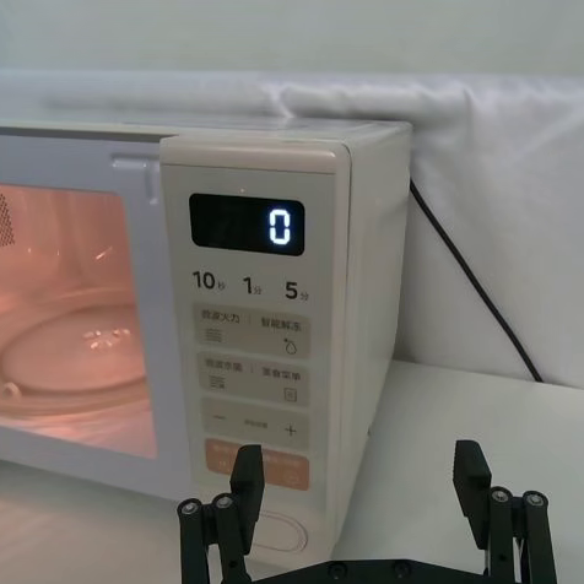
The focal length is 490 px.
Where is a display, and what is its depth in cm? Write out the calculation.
Location: (247, 225)
Edge pixels: (245, 250), (248, 196)
Size in the image = √((248 - 245)² + (250 - 196)²) = 54 px
Physical size ≈ 2.3 cm
Depth = focal length × physical size / size in the image = 490 × 2.3 / 54 = 20.9 cm
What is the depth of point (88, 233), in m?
0.577
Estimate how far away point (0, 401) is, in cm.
36.2
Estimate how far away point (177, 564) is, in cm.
30.1
